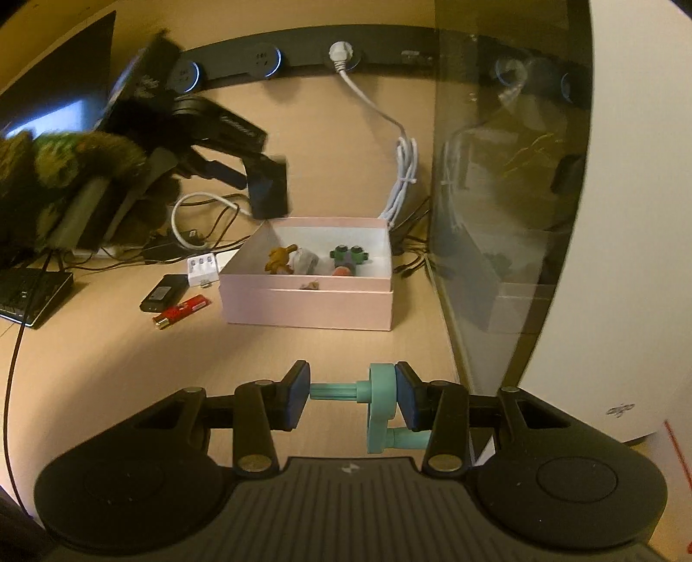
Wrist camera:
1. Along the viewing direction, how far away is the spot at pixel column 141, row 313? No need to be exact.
~39 cm
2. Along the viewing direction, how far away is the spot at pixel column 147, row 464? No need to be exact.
~5 cm
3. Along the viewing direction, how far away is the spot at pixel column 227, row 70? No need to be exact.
~41 cm
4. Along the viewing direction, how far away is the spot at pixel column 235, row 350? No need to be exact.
~34 cm
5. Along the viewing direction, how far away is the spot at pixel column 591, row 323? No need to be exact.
~12 cm
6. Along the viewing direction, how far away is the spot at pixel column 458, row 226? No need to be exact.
~31 cm
